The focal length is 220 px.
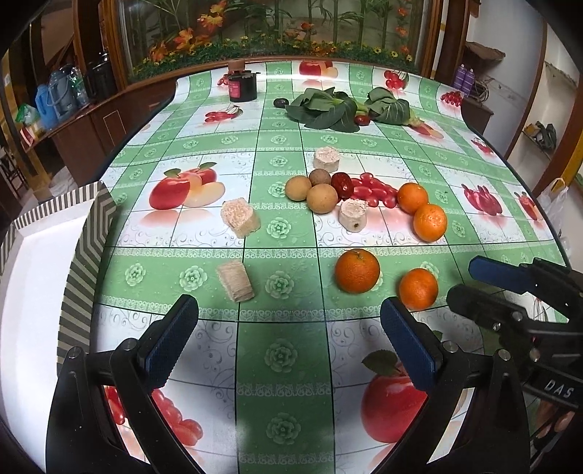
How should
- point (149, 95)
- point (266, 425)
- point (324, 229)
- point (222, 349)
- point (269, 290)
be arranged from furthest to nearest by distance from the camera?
1. point (149, 95)
2. point (324, 229)
3. point (269, 290)
4. point (222, 349)
5. point (266, 425)

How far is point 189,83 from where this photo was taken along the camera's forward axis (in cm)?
41.9

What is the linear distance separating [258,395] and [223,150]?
0.264 meters

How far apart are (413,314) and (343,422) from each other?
92mm

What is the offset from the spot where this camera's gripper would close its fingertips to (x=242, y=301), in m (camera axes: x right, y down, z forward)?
(-0.032, 0.009, 0.018)

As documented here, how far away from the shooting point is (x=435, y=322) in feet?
0.448

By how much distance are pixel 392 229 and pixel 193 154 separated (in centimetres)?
25.1

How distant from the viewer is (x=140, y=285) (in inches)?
5.94

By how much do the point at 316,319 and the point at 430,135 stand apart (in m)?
0.405

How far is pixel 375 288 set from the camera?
0.156m

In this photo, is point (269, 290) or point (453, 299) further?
point (269, 290)

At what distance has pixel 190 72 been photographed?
82.8 centimetres

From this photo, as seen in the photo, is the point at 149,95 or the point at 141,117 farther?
the point at 141,117

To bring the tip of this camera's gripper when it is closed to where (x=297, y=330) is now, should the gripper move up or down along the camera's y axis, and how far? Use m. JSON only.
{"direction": "down", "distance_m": 0.025}

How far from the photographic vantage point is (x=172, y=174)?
0.770 feet

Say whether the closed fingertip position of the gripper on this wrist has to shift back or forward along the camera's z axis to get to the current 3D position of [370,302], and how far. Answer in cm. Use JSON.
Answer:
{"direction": "forward", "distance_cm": 1.9}

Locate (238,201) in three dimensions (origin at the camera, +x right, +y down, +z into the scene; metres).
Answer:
(-0.041, -0.030, 0.179)

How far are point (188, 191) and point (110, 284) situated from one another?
124 millimetres

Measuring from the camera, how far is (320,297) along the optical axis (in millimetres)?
152

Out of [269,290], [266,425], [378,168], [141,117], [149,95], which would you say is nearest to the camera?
[266,425]

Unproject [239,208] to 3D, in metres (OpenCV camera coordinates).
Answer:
(-0.040, -0.025, 0.176)

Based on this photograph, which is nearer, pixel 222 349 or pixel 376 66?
pixel 222 349

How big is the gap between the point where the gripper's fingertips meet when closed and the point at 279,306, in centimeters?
2.1

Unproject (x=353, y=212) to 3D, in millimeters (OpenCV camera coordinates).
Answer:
(52, -21, 177)

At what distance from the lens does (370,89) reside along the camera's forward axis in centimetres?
42.6

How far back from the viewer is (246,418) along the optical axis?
100mm

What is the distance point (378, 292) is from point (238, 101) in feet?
1.366
